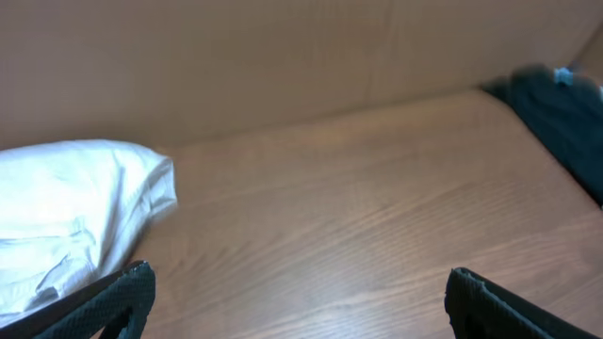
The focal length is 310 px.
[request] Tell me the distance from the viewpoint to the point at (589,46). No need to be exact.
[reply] approximately 32 in
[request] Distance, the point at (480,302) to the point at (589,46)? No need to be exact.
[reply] approximately 44 in
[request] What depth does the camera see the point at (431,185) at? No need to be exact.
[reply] approximately 21 in
